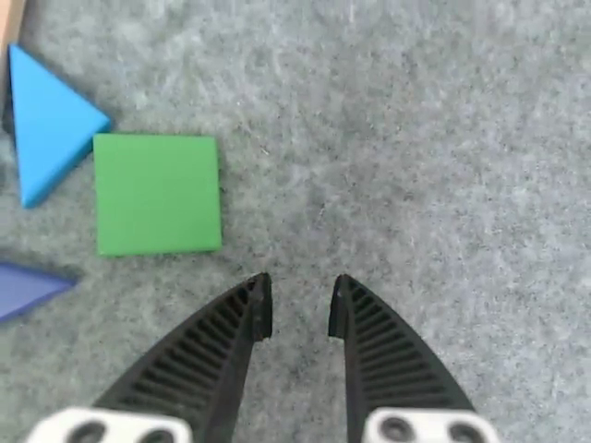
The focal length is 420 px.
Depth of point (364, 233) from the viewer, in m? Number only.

0.154

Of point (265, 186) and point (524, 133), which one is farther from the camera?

point (524, 133)

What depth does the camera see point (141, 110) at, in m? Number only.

0.137

